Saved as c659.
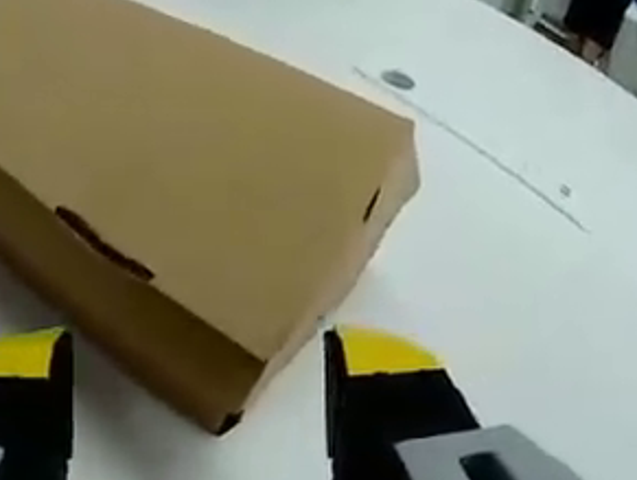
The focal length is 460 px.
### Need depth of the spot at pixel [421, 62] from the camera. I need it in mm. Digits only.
521

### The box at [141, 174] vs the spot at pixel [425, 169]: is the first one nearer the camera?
Yep.

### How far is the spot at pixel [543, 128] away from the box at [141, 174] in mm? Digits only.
493

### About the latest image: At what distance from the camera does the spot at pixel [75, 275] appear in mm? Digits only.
153

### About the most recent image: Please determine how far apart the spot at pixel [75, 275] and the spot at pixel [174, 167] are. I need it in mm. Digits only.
55

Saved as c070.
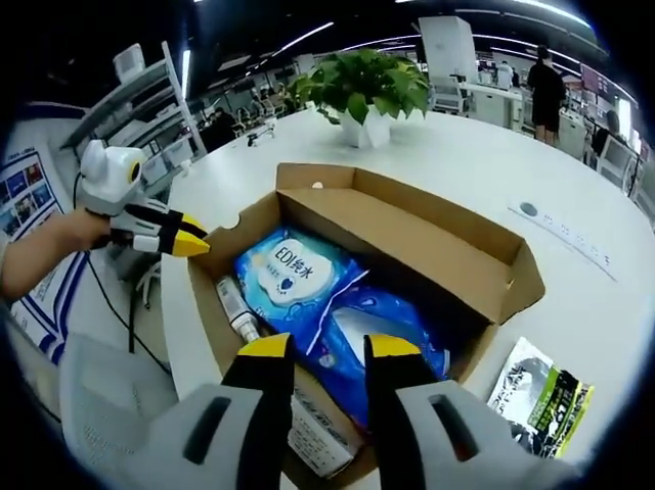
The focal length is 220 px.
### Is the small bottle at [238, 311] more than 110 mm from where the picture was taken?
Yep.

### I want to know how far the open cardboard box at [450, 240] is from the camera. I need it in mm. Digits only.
226

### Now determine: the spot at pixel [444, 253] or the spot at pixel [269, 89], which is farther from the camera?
spot at pixel [269, 89]

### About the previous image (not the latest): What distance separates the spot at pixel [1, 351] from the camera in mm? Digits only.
85

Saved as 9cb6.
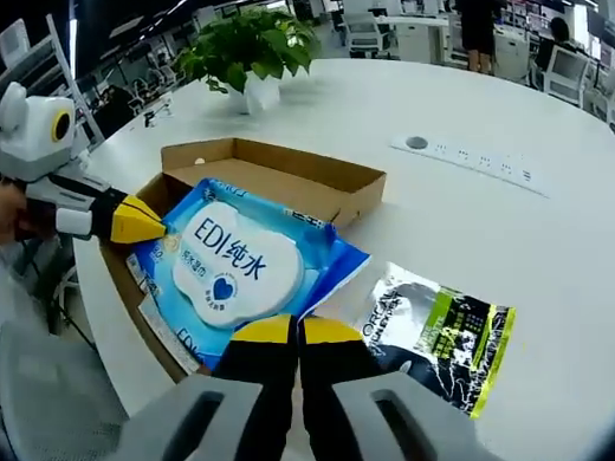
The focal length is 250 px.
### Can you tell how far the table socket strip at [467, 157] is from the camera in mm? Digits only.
342

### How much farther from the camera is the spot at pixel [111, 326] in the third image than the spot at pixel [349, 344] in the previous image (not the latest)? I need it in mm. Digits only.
119

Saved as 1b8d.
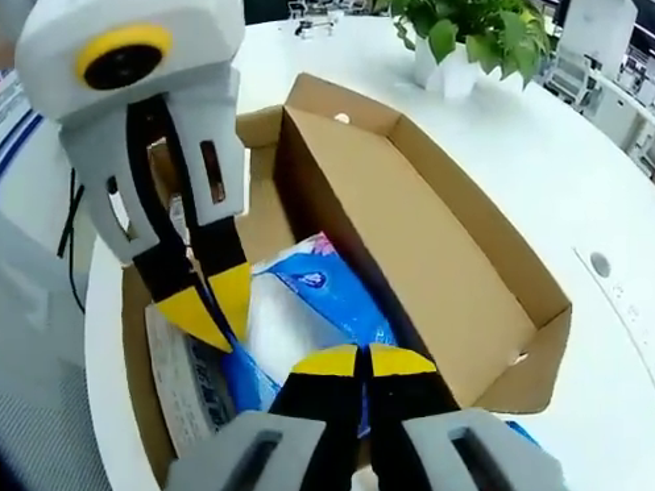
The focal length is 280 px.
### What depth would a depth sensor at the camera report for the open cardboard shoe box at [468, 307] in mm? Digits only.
160

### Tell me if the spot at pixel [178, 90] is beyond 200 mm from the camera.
Nope.

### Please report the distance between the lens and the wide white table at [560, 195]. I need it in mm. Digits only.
302

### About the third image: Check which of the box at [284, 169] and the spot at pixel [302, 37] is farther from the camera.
spot at pixel [302, 37]

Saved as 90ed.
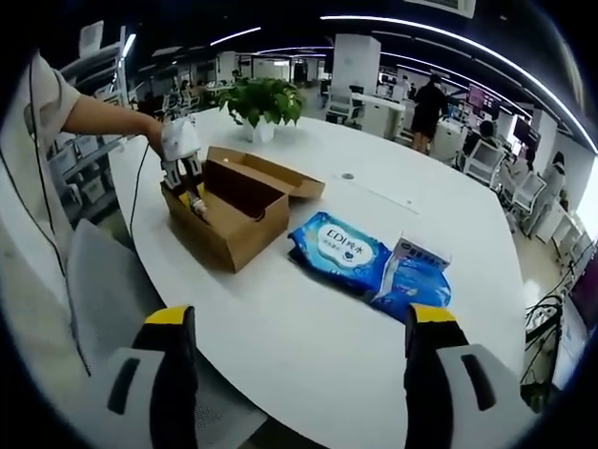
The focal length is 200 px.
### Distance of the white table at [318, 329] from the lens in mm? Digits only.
279

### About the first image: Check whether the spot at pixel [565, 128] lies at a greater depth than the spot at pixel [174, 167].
Yep.

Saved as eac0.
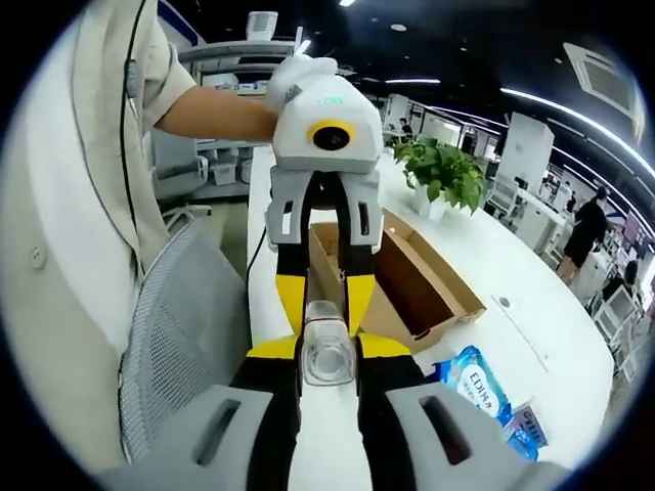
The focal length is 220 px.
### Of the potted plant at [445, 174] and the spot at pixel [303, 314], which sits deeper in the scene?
potted plant at [445, 174]

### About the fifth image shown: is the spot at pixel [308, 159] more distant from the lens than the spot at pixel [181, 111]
Nope.

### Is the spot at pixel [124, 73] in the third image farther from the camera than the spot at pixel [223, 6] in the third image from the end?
Yep.

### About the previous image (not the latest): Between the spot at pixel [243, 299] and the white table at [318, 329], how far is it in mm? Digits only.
130

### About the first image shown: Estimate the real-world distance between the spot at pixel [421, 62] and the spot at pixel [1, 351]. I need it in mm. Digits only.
533

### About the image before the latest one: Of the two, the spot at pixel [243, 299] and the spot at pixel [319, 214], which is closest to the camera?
spot at pixel [243, 299]

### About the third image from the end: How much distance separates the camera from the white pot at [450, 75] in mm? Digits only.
429

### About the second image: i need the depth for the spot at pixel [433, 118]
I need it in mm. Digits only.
711

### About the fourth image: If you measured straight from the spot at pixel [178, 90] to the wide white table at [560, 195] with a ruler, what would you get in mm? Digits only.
461

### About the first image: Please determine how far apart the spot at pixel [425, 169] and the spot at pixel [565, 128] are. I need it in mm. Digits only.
286

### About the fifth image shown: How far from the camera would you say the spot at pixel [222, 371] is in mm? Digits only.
216

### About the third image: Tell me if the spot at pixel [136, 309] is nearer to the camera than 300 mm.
Yep.

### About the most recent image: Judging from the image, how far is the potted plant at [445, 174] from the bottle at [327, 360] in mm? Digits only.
711

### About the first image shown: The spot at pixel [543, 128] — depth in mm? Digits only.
496

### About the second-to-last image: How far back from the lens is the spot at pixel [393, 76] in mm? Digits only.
4280

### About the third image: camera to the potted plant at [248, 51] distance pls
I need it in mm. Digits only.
466

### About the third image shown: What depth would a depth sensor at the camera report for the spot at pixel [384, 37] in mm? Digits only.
2314

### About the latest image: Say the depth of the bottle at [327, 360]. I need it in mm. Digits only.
100

